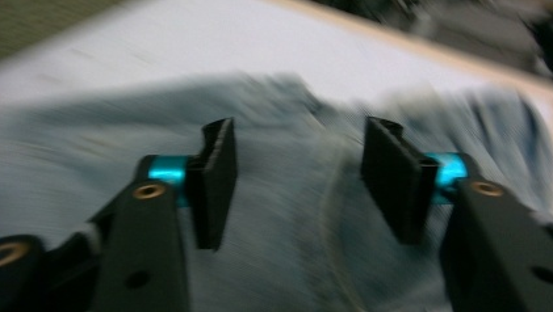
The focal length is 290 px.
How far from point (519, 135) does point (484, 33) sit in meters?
1.773

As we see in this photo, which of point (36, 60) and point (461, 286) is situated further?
point (36, 60)

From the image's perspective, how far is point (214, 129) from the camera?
4.29 inches

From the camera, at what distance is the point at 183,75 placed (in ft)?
1.043

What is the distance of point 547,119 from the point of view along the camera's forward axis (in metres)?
0.290

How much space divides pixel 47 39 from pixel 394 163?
44.3 centimetres

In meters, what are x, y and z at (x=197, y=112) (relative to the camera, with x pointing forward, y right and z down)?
(0.243, -0.067, -0.037)

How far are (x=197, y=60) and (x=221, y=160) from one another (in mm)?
276

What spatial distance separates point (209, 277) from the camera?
16.4 centimetres

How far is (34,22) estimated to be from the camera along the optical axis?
0.339 m

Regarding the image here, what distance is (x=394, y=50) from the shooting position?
35.4 centimetres

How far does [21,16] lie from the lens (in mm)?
327

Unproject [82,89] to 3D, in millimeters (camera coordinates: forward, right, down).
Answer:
(302, -207, -71)

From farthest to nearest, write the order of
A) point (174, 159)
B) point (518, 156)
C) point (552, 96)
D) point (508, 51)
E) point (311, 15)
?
point (508, 51), point (311, 15), point (552, 96), point (518, 156), point (174, 159)

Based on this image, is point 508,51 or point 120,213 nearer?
point 120,213

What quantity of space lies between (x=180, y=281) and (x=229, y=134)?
0.228 feet

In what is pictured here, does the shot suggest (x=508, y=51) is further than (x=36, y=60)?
Yes

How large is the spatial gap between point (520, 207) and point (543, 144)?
9.96 inches

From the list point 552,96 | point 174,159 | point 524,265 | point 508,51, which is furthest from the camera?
point 508,51

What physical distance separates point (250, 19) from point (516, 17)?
6.770ft

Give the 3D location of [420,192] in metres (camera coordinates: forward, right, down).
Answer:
(0.082, 0.042, 0.010)

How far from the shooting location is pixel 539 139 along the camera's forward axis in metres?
0.250

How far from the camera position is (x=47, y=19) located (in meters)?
0.347
